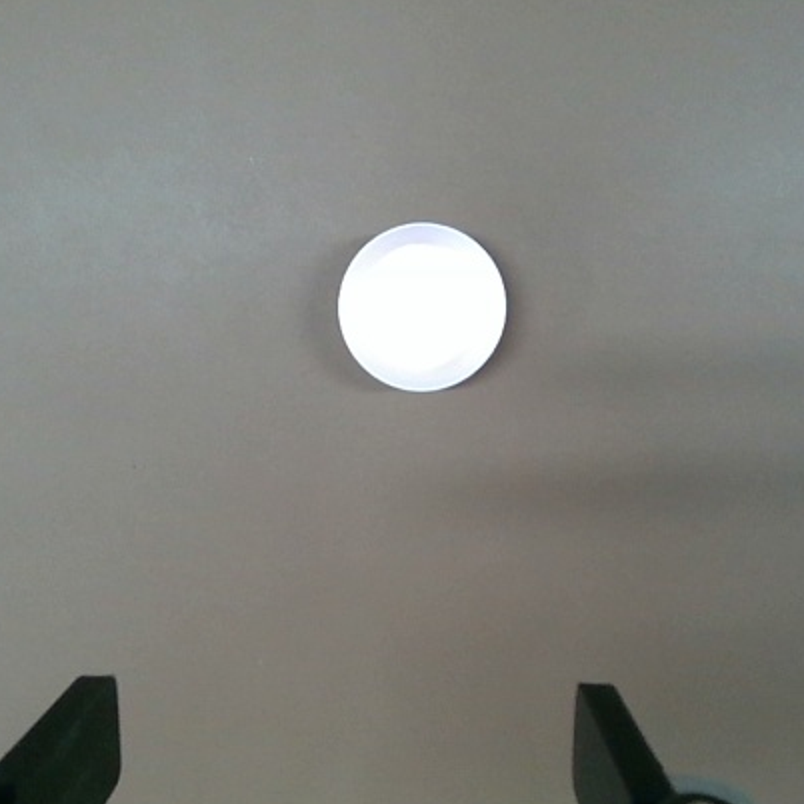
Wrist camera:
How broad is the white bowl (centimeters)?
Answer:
12.4 cm
